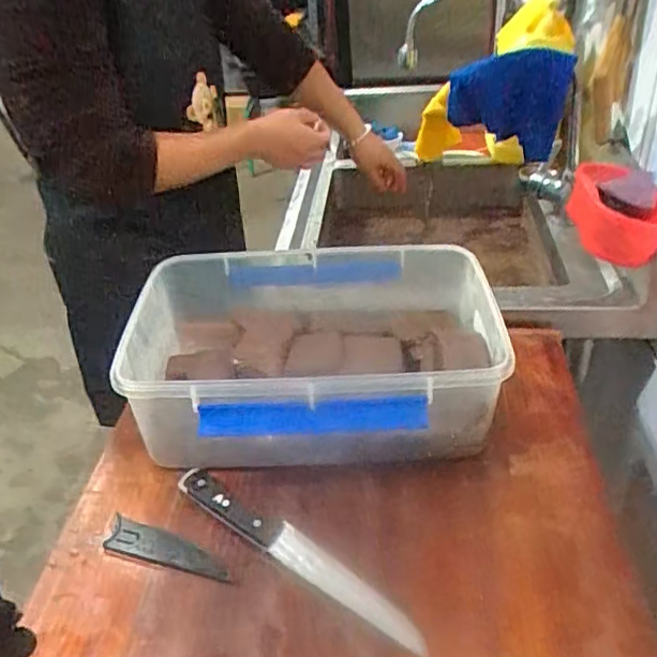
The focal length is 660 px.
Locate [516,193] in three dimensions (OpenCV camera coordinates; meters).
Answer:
(0.362, -0.261, 1.268)

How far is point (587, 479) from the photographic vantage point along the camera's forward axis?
74.1 centimetres

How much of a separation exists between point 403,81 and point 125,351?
1.221 m

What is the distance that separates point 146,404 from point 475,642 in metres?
0.392

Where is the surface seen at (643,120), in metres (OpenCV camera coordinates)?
(0.489, -0.322, 1.018)

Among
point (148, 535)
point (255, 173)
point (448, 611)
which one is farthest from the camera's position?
point (255, 173)

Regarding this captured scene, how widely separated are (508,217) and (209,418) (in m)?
0.841

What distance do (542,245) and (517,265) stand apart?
66 millimetres

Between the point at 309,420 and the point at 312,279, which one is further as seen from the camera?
the point at 312,279

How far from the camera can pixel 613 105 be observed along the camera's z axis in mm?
1052

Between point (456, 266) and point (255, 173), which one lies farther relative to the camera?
point (255, 173)

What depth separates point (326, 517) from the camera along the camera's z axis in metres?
0.705

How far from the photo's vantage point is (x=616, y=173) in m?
0.937

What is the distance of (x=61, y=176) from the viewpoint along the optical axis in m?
0.911

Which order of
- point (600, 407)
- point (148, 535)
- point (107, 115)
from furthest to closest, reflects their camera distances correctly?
point (600, 407) > point (107, 115) > point (148, 535)

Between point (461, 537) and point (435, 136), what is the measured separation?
0.709 metres

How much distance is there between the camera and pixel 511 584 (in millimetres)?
629

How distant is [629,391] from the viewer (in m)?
1.049

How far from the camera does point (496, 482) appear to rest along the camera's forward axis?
0.725 meters

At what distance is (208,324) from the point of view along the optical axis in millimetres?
913

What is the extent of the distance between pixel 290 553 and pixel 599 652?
0.949 ft

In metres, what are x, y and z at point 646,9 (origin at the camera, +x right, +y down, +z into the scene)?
(0.486, -0.487, 1.001)

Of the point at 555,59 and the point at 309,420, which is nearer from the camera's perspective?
the point at 309,420
